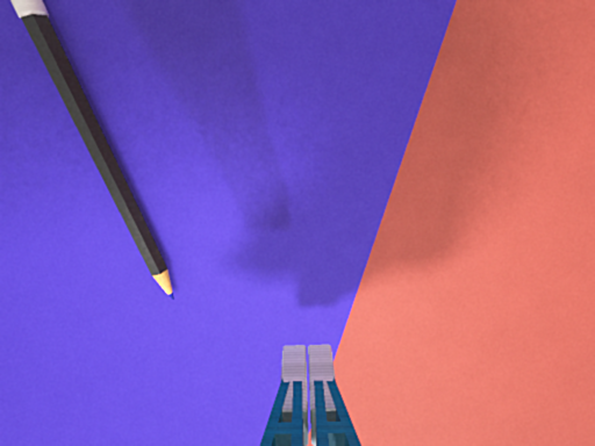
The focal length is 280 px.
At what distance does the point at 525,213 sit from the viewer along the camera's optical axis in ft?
0.467

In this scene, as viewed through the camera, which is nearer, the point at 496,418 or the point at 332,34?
the point at 332,34

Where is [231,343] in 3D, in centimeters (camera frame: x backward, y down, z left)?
(-16.9, 7.2, 3.9)

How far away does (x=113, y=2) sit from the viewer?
10.5 cm

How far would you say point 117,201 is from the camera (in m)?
0.125

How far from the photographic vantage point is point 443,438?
0.688ft

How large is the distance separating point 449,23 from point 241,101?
0.088 m

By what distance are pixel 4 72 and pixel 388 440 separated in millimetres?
304

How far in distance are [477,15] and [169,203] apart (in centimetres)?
15.1

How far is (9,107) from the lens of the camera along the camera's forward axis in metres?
0.118

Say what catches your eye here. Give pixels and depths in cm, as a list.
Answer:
- pencil (91, 134): 11.4 cm

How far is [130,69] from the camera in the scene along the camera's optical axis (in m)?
0.113

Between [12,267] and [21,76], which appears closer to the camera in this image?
[21,76]

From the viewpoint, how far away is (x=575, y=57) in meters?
0.116

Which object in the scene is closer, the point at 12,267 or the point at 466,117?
the point at 466,117

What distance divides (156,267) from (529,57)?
0.188 metres

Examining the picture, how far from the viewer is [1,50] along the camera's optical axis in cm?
11.0

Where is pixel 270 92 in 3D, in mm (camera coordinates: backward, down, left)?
(-117, -54, 11)
